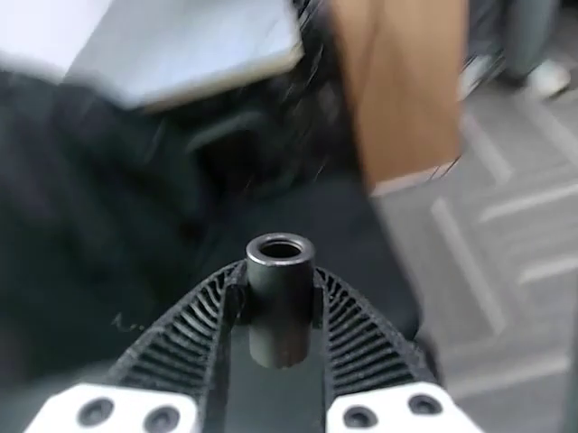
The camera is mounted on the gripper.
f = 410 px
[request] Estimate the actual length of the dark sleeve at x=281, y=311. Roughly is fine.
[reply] 4 cm
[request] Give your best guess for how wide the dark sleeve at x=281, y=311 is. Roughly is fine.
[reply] 2 cm
